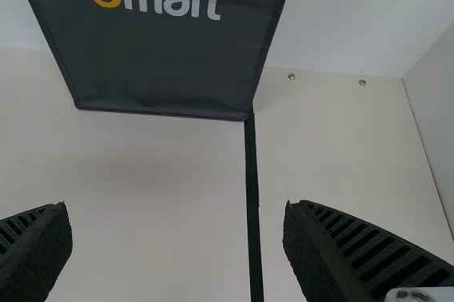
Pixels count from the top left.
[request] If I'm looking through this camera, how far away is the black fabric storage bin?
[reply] Its depth is about 43.1cm.
